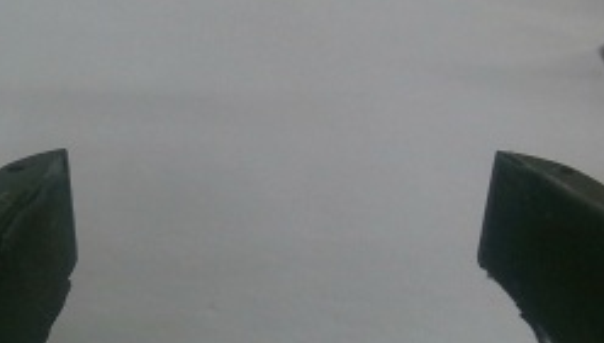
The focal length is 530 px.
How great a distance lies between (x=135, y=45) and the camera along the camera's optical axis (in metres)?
0.18

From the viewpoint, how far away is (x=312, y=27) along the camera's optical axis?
213 millimetres

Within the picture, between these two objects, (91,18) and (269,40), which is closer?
(91,18)

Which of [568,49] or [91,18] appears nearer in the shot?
[91,18]

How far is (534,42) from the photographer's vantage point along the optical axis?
25.1 centimetres

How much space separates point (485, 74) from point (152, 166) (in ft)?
0.47

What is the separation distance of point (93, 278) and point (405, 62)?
146 millimetres

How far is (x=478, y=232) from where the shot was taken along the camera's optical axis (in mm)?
180

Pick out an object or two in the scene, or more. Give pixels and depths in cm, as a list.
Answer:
- bare white table [196, 27]: 19.4 cm

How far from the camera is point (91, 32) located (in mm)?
177

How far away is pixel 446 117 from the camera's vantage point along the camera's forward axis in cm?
20.6

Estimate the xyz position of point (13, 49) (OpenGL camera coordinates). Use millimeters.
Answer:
(-95, 41, -163)

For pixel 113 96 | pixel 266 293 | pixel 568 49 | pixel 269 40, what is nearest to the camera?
pixel 266 293

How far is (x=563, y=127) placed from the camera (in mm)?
223

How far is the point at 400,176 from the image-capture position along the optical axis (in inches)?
7.21

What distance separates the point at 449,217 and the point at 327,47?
0.259 feet

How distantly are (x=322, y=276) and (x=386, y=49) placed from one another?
0.345 ft

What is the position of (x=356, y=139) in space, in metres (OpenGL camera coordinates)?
(0.018, 0.011, -0.186)
